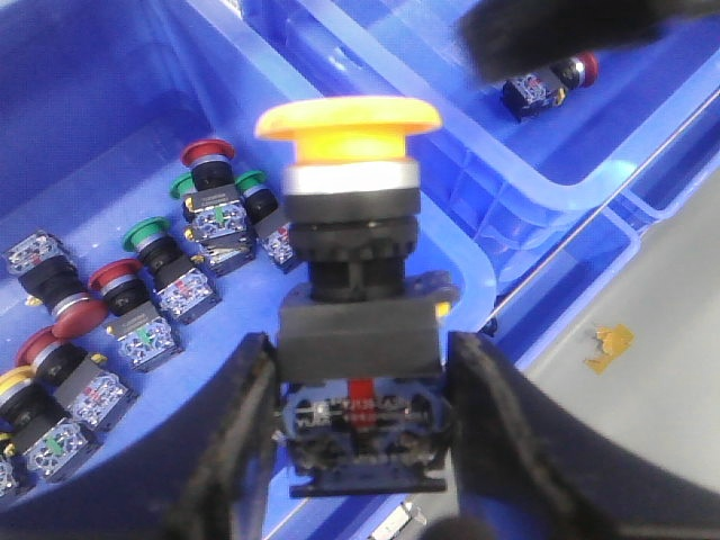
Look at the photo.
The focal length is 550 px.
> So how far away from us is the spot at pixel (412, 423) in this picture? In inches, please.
Estimated at 4.3 inches.
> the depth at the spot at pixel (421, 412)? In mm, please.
I'd say 110 millimetres.
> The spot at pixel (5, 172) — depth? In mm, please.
Looks like 404 millimetres.
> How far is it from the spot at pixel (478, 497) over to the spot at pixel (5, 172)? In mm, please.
It's about 426 millimetres.
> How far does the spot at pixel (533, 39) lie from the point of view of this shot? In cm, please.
17.7 centimetres.
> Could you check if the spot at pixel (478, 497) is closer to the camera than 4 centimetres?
no
